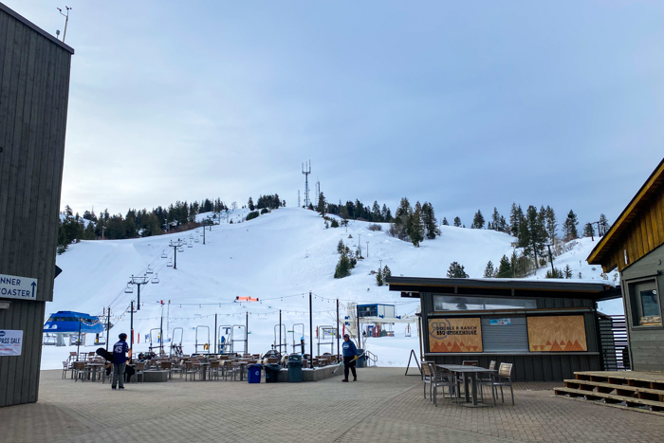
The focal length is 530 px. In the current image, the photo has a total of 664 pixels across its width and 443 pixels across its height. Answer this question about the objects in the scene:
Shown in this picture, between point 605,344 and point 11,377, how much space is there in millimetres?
14616

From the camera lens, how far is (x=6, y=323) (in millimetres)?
10484

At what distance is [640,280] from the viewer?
11117mm

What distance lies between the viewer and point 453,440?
22.0ft

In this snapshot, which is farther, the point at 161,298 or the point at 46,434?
the point at 161,298

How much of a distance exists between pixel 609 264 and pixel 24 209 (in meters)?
13.2

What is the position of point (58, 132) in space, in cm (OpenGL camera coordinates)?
(-621, 202, -1209)

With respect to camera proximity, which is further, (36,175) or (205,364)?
(205,364)

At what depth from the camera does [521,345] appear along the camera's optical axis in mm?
14828

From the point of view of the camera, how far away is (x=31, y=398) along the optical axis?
10.9 metres

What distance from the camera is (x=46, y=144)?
11773 mm

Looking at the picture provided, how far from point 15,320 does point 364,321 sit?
108ft

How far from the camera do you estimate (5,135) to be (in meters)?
10.8

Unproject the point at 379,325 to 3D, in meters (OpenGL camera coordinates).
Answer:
(4.87, -10.60, -54.09)

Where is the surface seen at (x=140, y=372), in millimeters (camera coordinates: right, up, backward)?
(-6102, -4815, -17000)

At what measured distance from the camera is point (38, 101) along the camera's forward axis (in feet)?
38.3

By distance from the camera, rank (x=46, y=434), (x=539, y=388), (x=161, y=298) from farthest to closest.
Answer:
(x=161, y=298)
(x=539, y=388)
(x=46, y=434)

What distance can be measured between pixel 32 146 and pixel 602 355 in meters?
15.0

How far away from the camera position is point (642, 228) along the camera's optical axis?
36.7 ft

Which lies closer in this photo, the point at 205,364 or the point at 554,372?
the point at 554,372

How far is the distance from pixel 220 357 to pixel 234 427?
607 inches

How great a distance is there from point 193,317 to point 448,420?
41516mm

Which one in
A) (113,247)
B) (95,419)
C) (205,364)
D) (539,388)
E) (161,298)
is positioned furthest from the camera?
(113,247)
